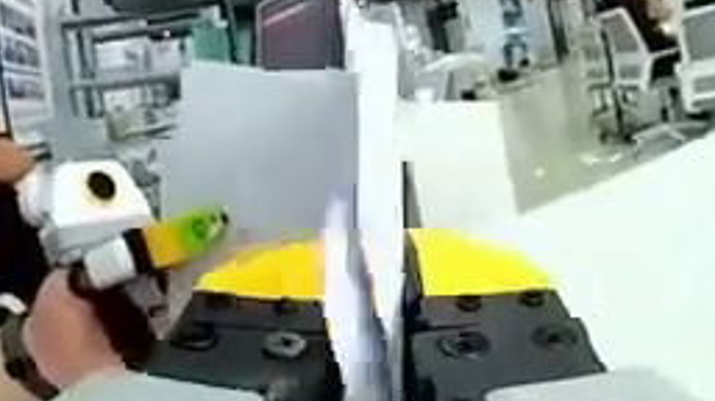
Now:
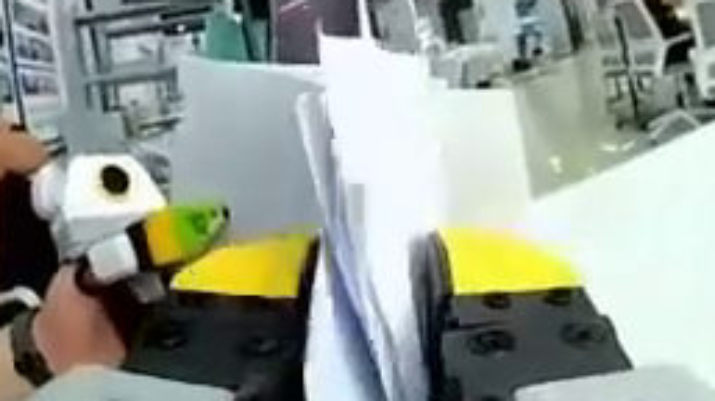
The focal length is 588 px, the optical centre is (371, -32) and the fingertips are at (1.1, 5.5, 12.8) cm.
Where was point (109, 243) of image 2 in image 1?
[107, 248]
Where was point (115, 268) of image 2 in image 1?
[112, 272]
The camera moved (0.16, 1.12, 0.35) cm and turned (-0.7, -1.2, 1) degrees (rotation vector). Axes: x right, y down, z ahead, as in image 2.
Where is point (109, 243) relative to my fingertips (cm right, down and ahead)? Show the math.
Match in image 1: (107, 248)
Lens distortion: too large to triangulate
Depth: about 26.9 cm
Right of the camera: about -14.1 cm
Down from the camera: about 14.8 cm
From the fingertips = (right, down, depth) - fingertips = (-14.1, 14.8, 26.9) - (1.1, 5.5, 12.8) = (-15.2, 9.3, 14.1) cm
Between the fingers? no
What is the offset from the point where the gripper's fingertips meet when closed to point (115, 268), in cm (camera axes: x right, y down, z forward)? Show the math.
Match in image 1: (112, 272)
Lens distortion: too large to triangulate
Depth: about 26.3 cm
Right of the camera: about -13.7 cm
Down from the camera: about 16.0 cm
From the fingertips = (right, down, depth) - fingertips = (-13.7, 16.0, 26.3) - (1.1, 5.5, 12.8) = (-14.8, 10.5, 13.5) cm
Between the fingers? no
